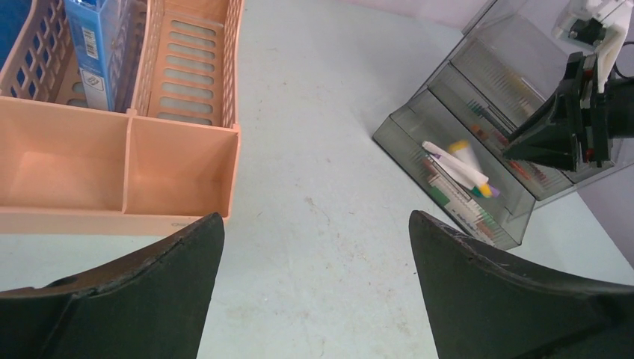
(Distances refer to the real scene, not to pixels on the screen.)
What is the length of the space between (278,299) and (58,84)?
30.2 cm

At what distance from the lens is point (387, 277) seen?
36.7 cm

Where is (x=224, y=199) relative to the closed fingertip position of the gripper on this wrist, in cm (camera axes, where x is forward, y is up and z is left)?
(15.5, 0.0, 8.8)

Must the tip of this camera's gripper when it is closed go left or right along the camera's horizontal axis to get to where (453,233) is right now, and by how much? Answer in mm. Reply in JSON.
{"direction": "right", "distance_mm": 48}

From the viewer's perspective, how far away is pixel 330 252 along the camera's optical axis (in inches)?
13.94

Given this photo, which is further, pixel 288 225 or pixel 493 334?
pixel 288 225

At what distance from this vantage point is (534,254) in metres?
0.49

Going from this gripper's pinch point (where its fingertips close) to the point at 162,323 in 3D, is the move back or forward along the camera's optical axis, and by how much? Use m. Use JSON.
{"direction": "back", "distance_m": 0.058}

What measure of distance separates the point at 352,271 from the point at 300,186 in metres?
0.11

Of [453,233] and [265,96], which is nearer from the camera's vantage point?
[453,233]

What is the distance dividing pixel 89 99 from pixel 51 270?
136mm

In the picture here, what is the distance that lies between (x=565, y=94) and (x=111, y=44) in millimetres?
380

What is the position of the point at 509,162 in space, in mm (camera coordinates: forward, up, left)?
(474, 27, -284)

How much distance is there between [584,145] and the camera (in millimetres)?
313

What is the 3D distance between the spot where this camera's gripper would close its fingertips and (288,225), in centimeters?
20.6

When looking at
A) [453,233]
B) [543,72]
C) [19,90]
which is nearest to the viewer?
[453,233]

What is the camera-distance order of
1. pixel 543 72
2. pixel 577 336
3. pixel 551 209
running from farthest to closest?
pixel 551 209 > pixel 543 72 > pixel 577 336

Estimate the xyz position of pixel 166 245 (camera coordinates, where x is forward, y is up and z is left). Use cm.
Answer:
(10.1, -2.1, 4.8)

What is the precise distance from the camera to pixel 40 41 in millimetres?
274

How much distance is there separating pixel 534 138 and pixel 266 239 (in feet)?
1.01

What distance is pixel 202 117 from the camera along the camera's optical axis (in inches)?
14.64

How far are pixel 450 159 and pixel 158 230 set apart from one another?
16.37 inches

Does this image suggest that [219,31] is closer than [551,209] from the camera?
Yes

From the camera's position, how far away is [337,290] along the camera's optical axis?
33.5cm

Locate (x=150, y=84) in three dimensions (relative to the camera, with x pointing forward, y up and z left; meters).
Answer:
(0.352, 0.106, 0.185)

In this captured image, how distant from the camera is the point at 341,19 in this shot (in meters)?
0.62

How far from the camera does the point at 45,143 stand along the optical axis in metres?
0.25
